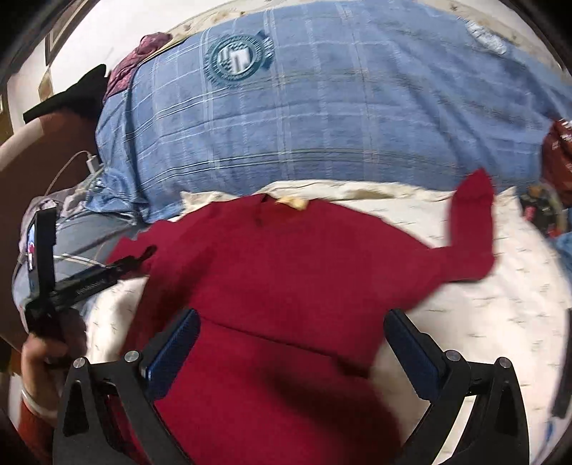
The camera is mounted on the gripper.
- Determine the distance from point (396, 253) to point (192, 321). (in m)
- 0.231 meters
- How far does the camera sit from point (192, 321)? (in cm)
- 10.0 centimeters
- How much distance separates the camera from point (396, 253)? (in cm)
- 24.5 centimeters
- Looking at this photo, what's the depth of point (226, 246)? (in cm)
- 31.2 centimeters
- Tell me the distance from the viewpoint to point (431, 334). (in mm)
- 171 millimeters
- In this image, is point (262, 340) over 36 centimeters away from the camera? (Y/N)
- N
